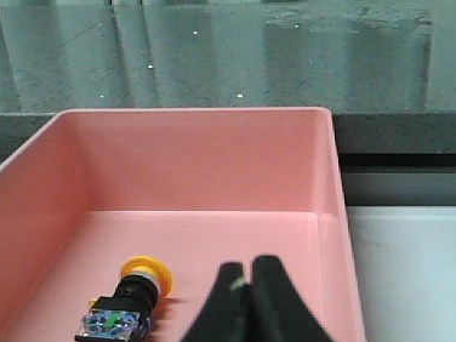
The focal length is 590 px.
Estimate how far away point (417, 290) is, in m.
0.426
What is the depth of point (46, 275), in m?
0.456
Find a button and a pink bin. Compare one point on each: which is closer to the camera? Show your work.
Button: pixel (127, 308), depth ≈ 37.4 cm
Pink bin: pixel (226, 124), depth ≈ 50.7 cm
Comparison: 37.4 < 50.7
Closer: button
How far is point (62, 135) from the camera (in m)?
0.510
